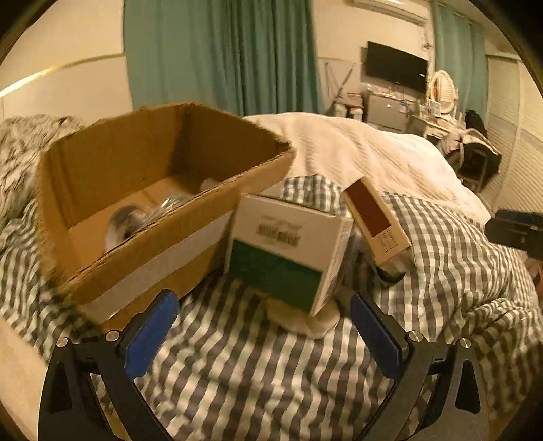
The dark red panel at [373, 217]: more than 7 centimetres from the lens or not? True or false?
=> True.
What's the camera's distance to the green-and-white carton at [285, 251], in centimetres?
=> 14.4 centimetres.
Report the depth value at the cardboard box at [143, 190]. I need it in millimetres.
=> 299 millimetres.
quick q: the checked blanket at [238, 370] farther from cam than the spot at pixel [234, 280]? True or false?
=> False.
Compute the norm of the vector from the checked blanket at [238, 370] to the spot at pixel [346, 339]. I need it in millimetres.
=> 101 millimetres.
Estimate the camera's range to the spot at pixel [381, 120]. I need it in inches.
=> 59.9 inches.
